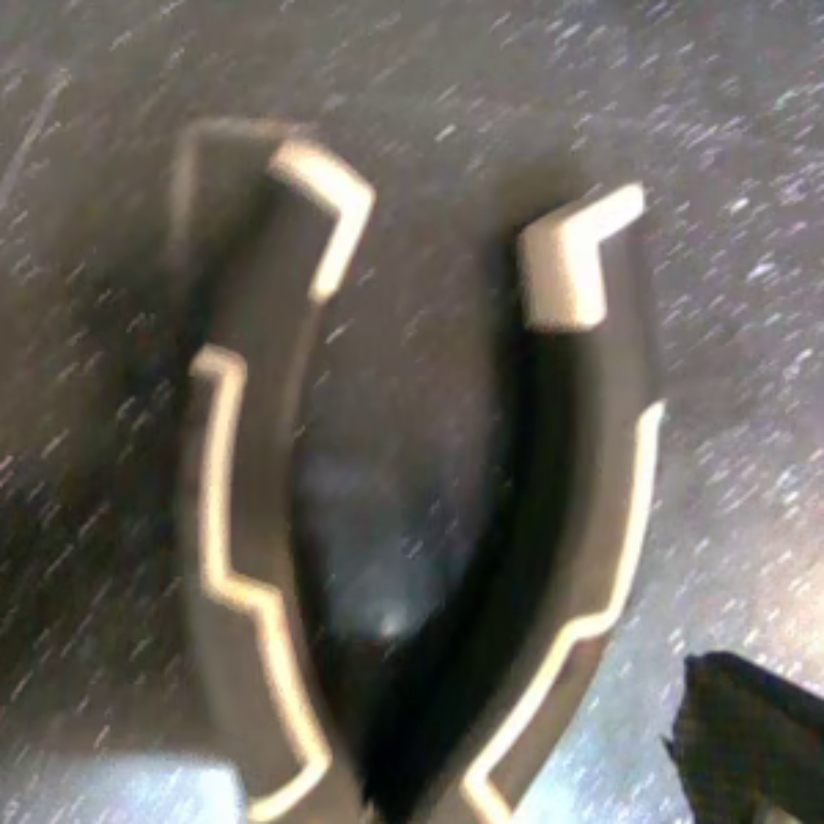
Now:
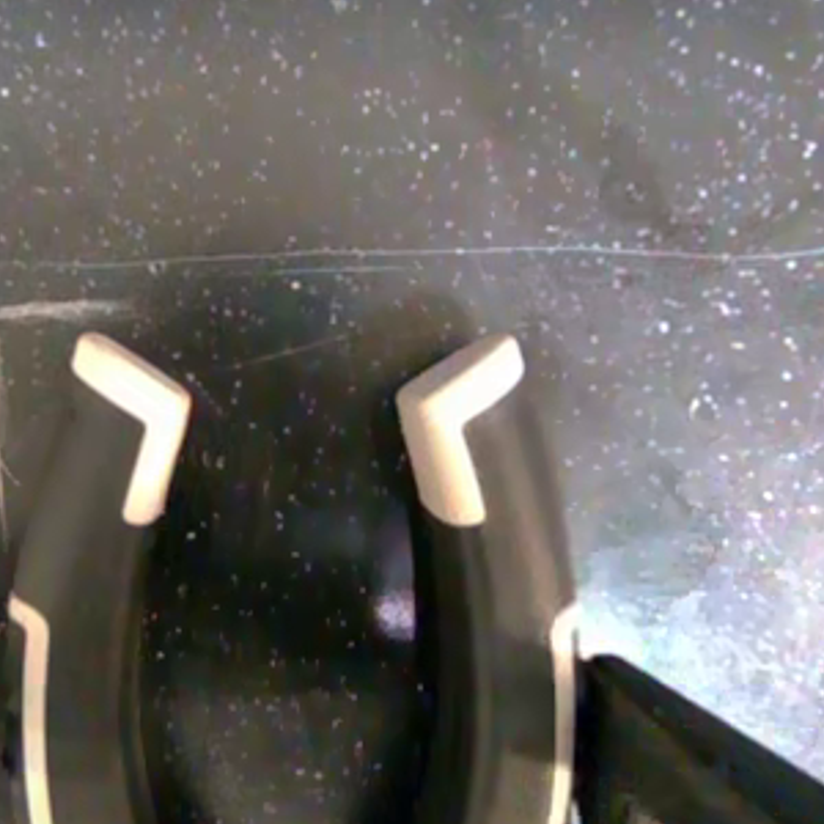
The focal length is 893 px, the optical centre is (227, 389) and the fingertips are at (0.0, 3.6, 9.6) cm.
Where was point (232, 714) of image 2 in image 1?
[353, 489]
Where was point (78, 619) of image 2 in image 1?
[266, 371]
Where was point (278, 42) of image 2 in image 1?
out of view
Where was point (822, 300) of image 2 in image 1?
out of view
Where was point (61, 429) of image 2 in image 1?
[260, 215]
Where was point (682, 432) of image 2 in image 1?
[746, 292]
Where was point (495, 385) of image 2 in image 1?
[622, 215]
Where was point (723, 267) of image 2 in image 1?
[795, 159]
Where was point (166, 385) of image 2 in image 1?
[359, 183]
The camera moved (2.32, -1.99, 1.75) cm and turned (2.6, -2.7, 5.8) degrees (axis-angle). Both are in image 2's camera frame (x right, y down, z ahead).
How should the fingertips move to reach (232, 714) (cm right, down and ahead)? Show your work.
In image 1: (353, 489)
Lens distortion: small
Without the rotation = (353, 489) rotated by (-2.6, 2.7, -5.8) degrees = (409, 516)
Disparity in y = 516 - 714 = -198 px
Pixels from centre = 516 - 389 = 127 px
Depth = (focal length × move down - pixels from centre × move ahead) / disparity = (893 × (-1.99) - 127 × 1.75) / (-198) = (-1777.07 - 222.25) / (-198) = -1999.32 / (-198) = 10.1 cm
Right of the camera = (x - centre x) × depth / focal length = (232 - 227) × 10.1 / 893 = 0.1 cm
Down from the camera = (y - centre y) × depth / focal length = (714 - 389) × 10.1 / 893 = 3.7 cm
From the fingertips = (right, down, depth) - fingertips = (0.1, 3.7, 10.1) - (0.0, 3.6, 9.6) = (0.1, 0.1, 0.5) cm
Is that point where the fingertips would close? yes
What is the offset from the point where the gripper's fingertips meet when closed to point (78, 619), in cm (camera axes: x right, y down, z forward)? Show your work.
In image 1: (266, 371)
Lens distortion: small
Without the rotation = (266, 371) rotated by (-2.6, 2.7, -5.8) degrees = (308, 405)
Disparity in x = 308 - 78 = 230 px
Pixels from centre = 308 - 227 = 81 px
Depth = (focal length × move right - pixels from centre × move ahead) / disparity = (893 × 2.32 - 81 × 1.75) / 230 = (2071.76 - 141.75) / 230 = 1930.01 / 230 = 8.4 cm
Right of the camera = (x - centre x) × depth / focal length = (78 - 227) × 8.4 / 893 = -1.4 cm
Down from the camera = (y - centre y) × depth / focal length = (619 - 389) × 8.4 / 893 = 2.2 cm
From the fingertips = (right, down, depth) - fingertips = (-1.4, 2.2, 8.4) - (0.0, 3.6, 9.6) = (-1.4, -1.4, -1.2) cm
Is that point where the fingertips would close? no
